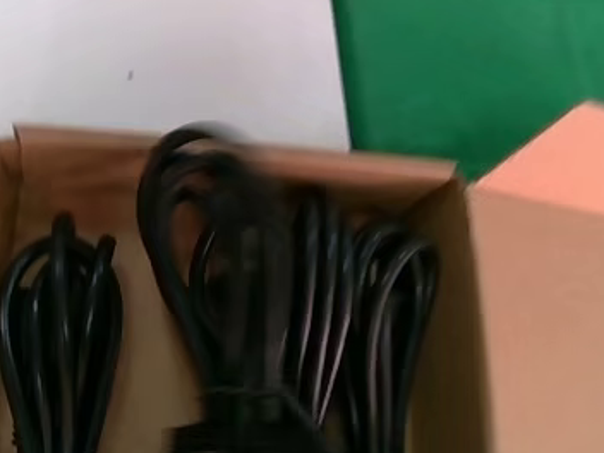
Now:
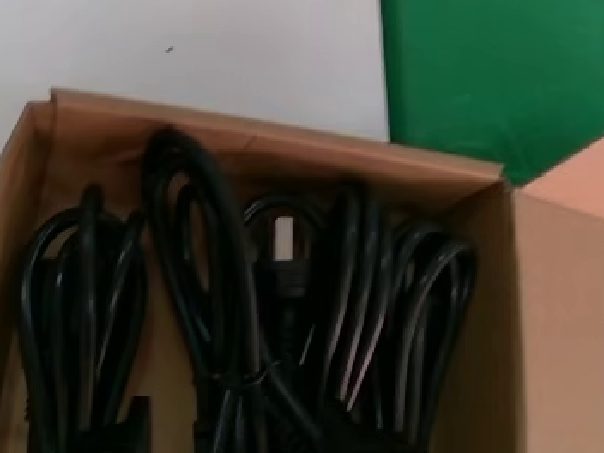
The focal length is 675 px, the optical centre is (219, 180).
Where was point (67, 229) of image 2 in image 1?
[40, 257]
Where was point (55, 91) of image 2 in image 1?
[17, 127]
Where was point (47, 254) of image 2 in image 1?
[23, 283]
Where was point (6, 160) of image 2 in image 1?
out of view
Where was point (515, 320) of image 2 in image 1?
[477, 310]
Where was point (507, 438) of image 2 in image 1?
[476, 424]
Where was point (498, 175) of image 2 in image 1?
[451, 173]
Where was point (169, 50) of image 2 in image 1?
[129, 74]
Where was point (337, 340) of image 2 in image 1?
[306, 343]
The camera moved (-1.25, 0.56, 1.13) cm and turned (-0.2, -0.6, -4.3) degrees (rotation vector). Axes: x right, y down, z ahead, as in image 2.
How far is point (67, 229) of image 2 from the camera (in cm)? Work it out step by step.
In image 1: (40, 257)
Lens distortion: small
With the camera's turn undone = (40, 257) rotated by (0.2, 0.6, 4.3) degrees = (42, 241)
Shift in x = 42 − 67 = -25 px
Pixels from centre = 42 − 219 = -177 px
Depth = (focal length × move right − pixels from centre × move ahead) ÷ shift = (675 × (-1.25) − (-177) × 1.13) ÷ (-25) = (-843.75 − (-200.01)) ÷ (-25) = -643.74 ÷ (-25) = 25.7 cm
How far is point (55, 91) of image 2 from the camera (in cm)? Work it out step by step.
In image 1: (17, 127)
Lens distortion: small
With the camera's turn undone = (17, 127) rotated by (0.2, 0.6, 4.3) degrees = (29, 110)
Shift in x = 29 − 55 = -26 px
Pixels from centre = 29 − 219 = -190 px
Depth = (focal length × move right − pixels from centre × move ahead) ÷ shift = (675 × (-1.25) − (-190) × 1.13) ÷ (-26) = (-843.75 − (-214.7)) ÷ (-26) = -629.05 ÷ (-26) = 24.2 cm
